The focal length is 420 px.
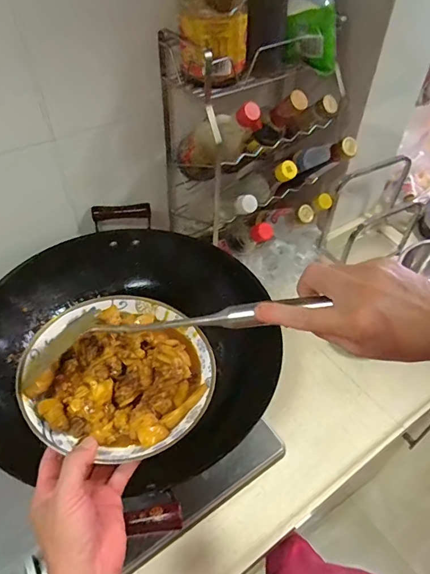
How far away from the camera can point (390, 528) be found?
1.318m

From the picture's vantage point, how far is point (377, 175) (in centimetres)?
107.2

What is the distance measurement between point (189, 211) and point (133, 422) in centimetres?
51.3

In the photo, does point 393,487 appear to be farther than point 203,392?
Yes

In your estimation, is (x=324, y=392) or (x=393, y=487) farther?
(x=393, y=487)

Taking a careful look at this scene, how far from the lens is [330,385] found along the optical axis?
786mm

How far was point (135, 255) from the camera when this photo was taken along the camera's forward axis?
2.633 ft

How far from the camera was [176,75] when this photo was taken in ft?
2.171

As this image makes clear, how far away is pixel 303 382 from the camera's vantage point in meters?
0.773

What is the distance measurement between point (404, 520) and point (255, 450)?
0.972 meters

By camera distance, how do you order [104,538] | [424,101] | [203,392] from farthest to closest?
[424,101] → [203,392] → [104,538]

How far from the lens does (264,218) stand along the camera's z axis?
863 millimetres

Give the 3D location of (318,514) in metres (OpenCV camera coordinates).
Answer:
(0.364, 0.800, 1.472)

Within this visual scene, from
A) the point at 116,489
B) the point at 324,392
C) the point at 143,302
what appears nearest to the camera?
the point at 116,489

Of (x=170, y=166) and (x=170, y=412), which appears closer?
(x=170, y=412)

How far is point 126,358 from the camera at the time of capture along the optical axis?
18.37 inches

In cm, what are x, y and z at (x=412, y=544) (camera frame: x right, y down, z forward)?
(61.1, 79.4, 128.9)

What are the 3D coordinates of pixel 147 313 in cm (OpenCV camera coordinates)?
(-8.8, 3.5, 55.1)

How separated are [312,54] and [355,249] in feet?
1.593

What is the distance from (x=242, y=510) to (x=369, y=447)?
0.790 ft

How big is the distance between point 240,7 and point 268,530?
2.517 ft

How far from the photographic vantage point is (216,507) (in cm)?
63.6

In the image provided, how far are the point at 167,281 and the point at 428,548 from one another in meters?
1.205
